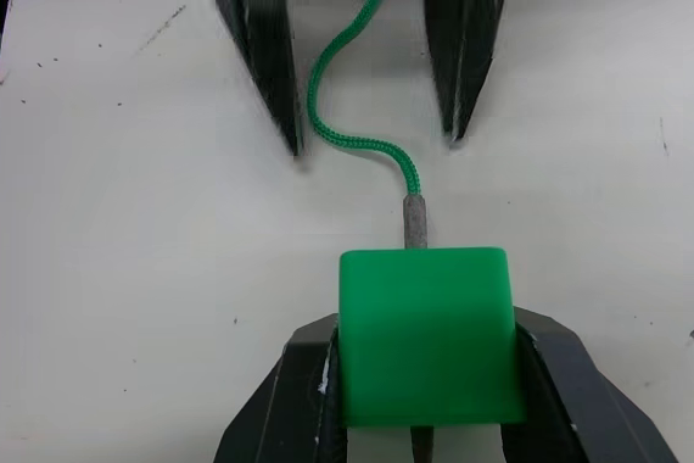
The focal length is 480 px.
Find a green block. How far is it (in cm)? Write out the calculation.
Position in the image: (426, 317)
Opposite edges: (339, 340), (514, 334)
Apparent size = √((514 − 339)² + (340 − 334)²) = 175 px
Actual size ≈ 2.8 cm
Distance = focal length × actual size / apparent size = 480 × 2.8 / 175 = 7.7 cm
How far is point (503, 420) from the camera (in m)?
0.07
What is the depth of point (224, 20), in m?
0.10
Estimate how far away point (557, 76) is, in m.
0.11
